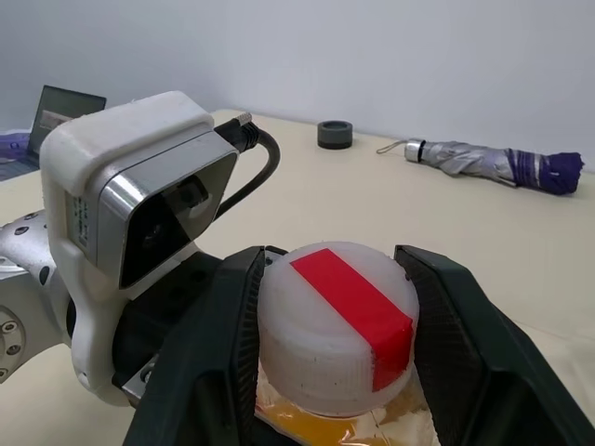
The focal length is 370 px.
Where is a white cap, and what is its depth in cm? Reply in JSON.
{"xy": [339, 306], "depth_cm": 8.1}
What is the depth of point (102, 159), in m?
0.092
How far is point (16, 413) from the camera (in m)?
0.230
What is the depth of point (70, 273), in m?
0.113
